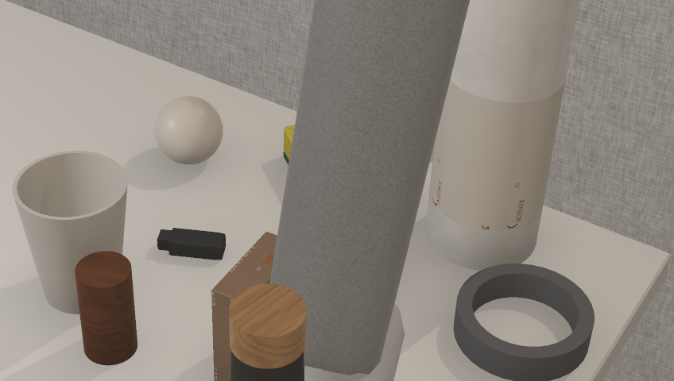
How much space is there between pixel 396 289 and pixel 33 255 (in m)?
0.318

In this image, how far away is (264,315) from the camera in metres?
0.484

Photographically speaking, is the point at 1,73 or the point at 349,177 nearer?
the point at 349,177

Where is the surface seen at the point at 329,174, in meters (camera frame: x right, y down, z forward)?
(-0.004, -0.008, 0.610)

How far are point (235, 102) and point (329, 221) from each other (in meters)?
0.523

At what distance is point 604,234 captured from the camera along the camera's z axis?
3.304 ft

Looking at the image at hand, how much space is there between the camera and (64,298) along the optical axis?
2.953 ft

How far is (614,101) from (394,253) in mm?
726

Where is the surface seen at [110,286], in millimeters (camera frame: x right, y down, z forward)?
(-149, 63, 830)

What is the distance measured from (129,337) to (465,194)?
263mm

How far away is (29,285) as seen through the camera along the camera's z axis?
3.064 feet

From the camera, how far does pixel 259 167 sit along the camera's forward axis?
1.059 m

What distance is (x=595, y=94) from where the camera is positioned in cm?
132.5

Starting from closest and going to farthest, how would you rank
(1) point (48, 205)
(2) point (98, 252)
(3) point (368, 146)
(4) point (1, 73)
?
(3) point (368, 146), (2) point (98, 252), (1) point (48, 205), (4) point (1, 73)

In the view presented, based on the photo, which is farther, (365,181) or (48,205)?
(48,205)

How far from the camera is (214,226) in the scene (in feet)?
3.267

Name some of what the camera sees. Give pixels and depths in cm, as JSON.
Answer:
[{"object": "plug", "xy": [192, 243], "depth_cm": 95.6}, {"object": "cup", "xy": [70, 196], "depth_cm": 91.9}]

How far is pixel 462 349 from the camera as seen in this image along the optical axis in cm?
89.6
